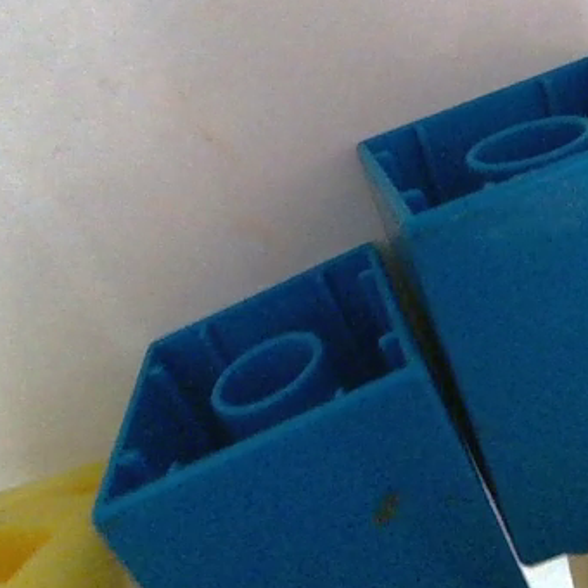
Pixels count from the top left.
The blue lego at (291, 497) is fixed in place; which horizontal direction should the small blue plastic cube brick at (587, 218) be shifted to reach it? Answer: left
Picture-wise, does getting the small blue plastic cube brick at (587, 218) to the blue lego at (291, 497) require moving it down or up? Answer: down
